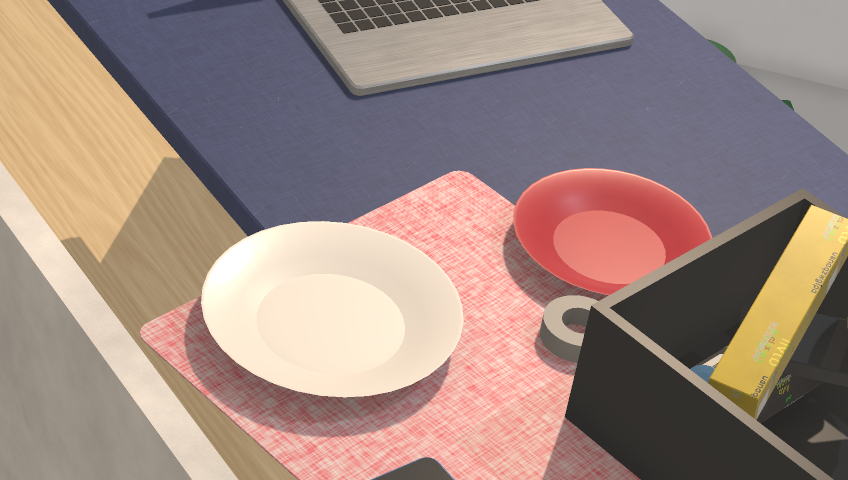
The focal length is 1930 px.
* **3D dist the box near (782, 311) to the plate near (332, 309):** 0.4 m.
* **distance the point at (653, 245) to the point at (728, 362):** 0.3 m.
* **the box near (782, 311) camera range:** 1.5 m.
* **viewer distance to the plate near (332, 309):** 1.6 m.
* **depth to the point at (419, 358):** 1.6 m.
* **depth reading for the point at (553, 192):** 1.7 m.
